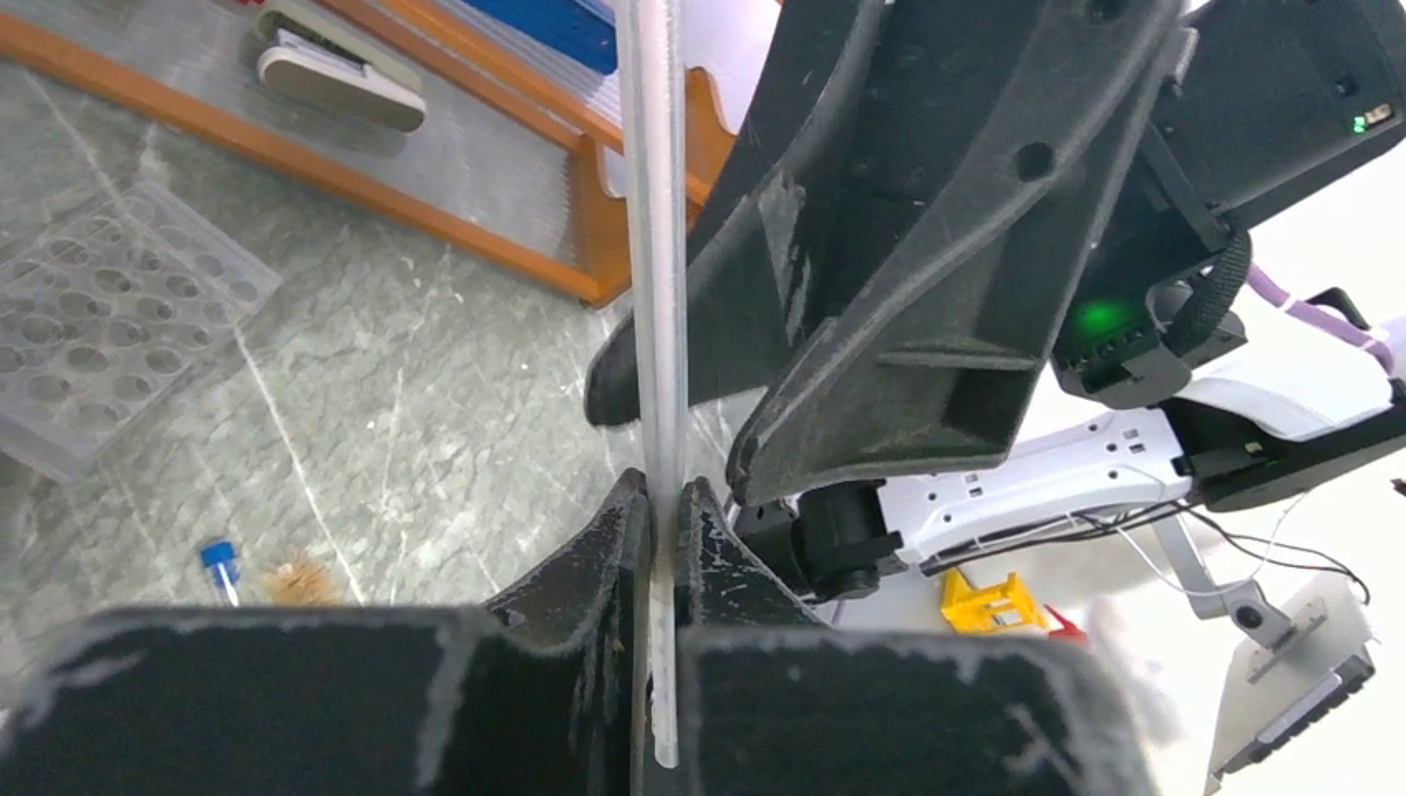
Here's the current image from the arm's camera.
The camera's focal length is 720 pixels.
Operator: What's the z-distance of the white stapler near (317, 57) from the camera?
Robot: Its depth is about 45.0 centimetres.
